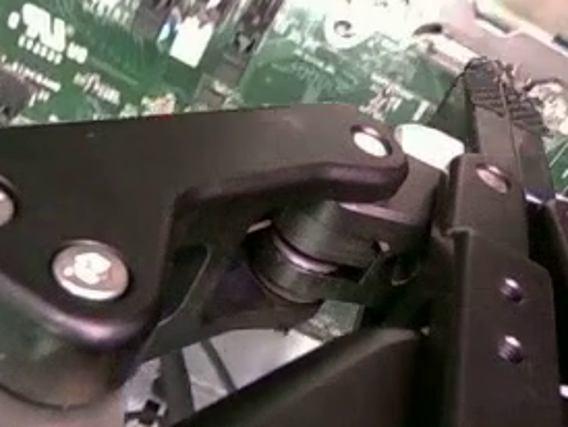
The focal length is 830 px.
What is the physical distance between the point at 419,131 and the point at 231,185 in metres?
0.049

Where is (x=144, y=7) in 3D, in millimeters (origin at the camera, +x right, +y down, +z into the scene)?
(-30, -46, 188)

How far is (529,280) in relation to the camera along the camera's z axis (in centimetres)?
9.4

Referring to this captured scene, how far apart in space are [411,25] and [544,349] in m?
0.120

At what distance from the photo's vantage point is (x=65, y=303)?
70mm

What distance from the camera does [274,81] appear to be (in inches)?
8.31

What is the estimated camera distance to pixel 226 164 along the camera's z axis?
96 millimetres

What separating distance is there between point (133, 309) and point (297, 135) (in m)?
0.041

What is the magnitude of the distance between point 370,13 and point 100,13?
6.8 centimetres

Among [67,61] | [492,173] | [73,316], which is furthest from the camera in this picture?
[67,61]

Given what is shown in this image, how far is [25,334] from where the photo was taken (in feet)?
0.230

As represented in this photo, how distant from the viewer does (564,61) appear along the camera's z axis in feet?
0.604

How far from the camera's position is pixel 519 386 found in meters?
0.076

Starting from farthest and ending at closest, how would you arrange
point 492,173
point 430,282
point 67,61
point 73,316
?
point 67,61 > point 492,173 > point 430,282 > point 73,316

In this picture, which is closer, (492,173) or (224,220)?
(224,220)

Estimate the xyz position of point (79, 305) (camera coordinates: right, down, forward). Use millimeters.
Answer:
(-16, 7, 71)

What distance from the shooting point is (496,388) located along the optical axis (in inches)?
2.93

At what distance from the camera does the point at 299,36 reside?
0.202 meters

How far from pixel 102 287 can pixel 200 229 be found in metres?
0.023

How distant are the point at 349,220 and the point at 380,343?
26 millimetres

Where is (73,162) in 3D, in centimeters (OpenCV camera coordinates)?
(-2.0, -0.5, 8.6)

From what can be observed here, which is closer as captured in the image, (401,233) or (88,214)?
(88,214)

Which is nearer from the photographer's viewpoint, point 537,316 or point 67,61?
point 537,316
